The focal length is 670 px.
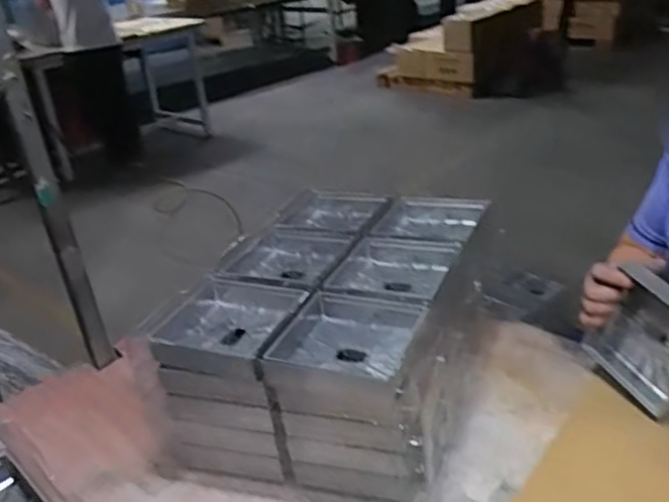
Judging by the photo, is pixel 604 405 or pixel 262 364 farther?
pixel 604 405

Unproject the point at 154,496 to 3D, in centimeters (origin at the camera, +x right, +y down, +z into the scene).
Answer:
(-21.0, 28.7, 78.2)

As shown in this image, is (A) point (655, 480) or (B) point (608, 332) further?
(B) point (608, 332)

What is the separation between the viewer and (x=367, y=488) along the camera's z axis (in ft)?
2.435

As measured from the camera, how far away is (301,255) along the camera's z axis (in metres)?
0.968

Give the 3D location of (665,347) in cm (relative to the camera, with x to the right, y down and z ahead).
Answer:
(40.4, 11.8, 82.0)

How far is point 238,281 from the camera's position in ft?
2.856

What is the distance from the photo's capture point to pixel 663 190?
39.36 inches

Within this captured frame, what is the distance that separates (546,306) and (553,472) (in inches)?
35.01

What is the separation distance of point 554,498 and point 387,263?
13.75 inches

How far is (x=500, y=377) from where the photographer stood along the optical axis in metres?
0.923

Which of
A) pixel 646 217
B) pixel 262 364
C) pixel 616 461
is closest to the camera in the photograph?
pixel 262 364

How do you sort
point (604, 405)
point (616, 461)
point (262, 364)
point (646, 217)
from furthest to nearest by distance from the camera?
point (646, 217) > point (604, 405) > point (616, 461) > point (262, 364)

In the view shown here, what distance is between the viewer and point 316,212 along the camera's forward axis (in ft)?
3.633

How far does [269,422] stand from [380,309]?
0.587ft

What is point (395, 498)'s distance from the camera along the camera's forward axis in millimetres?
734

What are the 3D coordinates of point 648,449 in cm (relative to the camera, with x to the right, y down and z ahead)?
(36.4, 23.0, 77.8)

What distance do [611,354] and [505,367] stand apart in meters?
0.141

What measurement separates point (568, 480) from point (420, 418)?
8.76 inches

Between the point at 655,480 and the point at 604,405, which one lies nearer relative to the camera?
the point at 655,480

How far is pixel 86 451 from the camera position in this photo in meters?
0.823

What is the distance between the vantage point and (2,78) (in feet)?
2.899

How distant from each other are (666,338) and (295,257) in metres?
0.501
